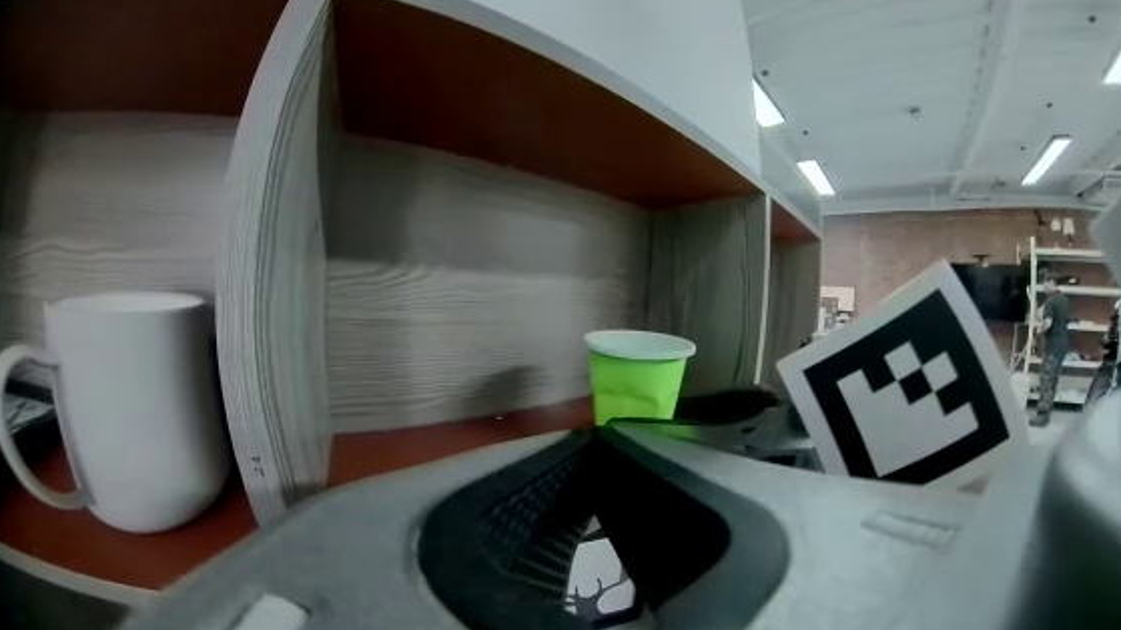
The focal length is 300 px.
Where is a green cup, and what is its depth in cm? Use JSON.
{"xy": [640, 372], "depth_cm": 16.8}
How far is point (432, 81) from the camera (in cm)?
11.4
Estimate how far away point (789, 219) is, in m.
0.320
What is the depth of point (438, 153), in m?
0.195
